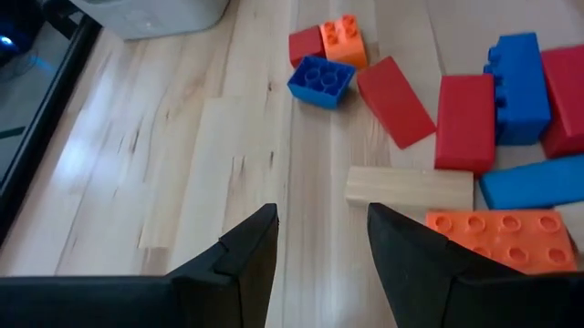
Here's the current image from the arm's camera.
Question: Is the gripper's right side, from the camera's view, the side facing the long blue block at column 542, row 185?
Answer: yes

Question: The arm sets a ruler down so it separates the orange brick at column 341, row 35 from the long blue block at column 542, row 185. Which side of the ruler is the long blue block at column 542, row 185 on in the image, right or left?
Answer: right

